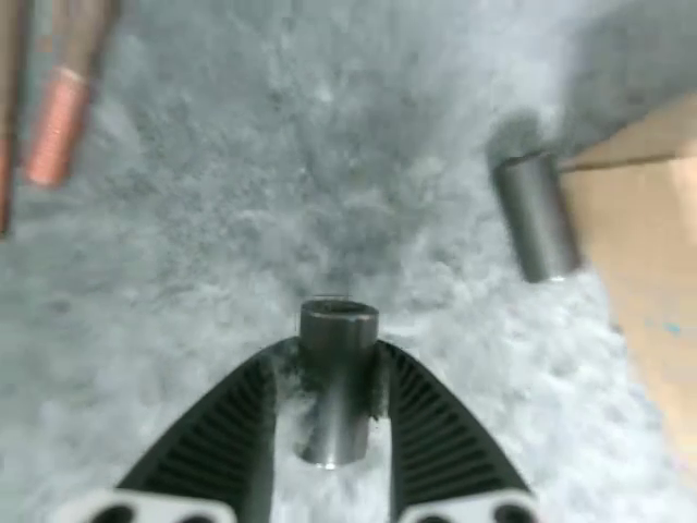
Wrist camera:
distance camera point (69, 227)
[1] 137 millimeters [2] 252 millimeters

[1] 137 millimeters

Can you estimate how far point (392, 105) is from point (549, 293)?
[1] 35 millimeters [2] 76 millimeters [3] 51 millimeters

[2] 76 millimeters

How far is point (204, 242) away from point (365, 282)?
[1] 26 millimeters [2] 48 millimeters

[2] 48 millimeters

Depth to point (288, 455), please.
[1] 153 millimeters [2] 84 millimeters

[1] 153 millimeters

